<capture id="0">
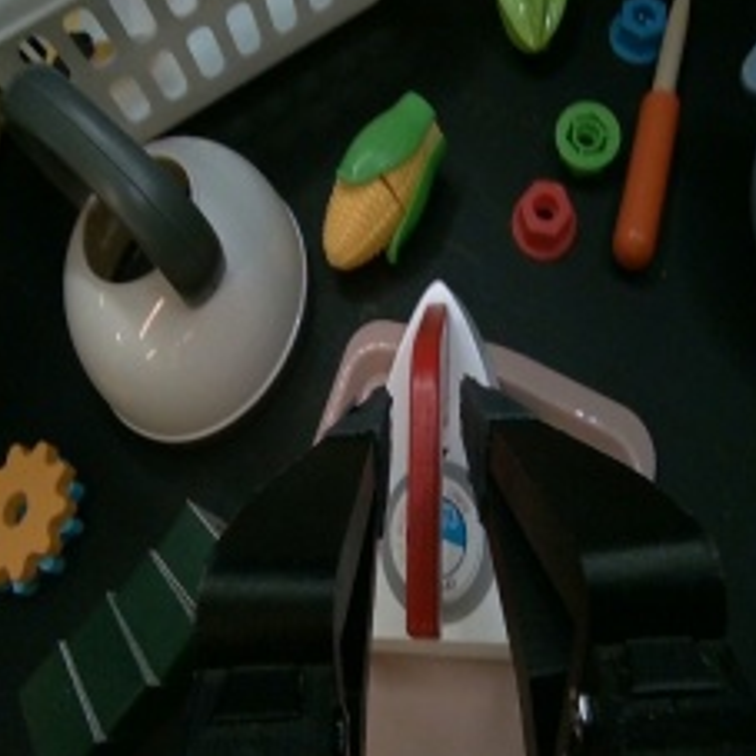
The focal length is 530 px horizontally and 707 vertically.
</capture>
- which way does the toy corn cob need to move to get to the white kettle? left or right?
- left
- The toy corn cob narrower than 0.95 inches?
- nope
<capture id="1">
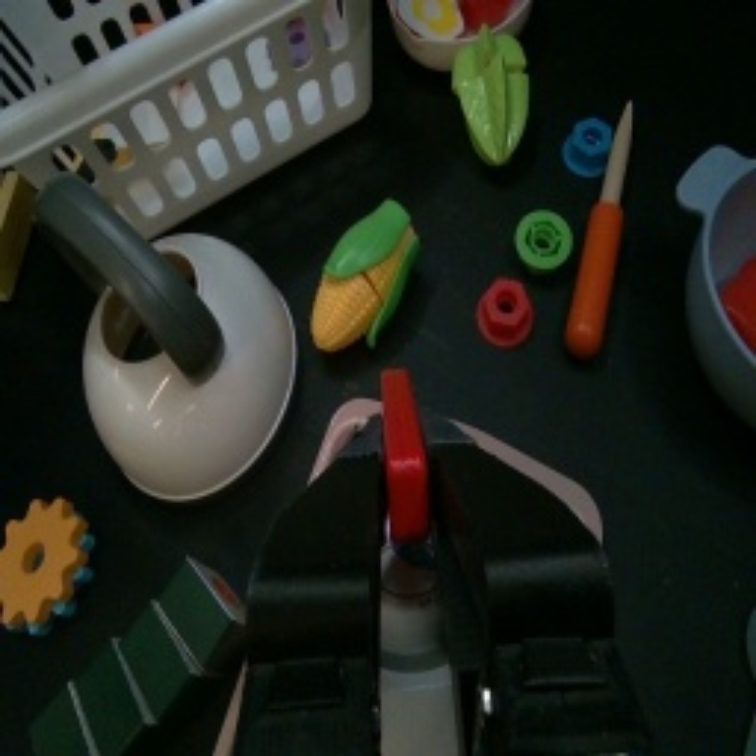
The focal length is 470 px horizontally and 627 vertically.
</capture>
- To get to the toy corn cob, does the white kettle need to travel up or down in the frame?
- up
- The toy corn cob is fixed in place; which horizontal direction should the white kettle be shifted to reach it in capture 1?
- right
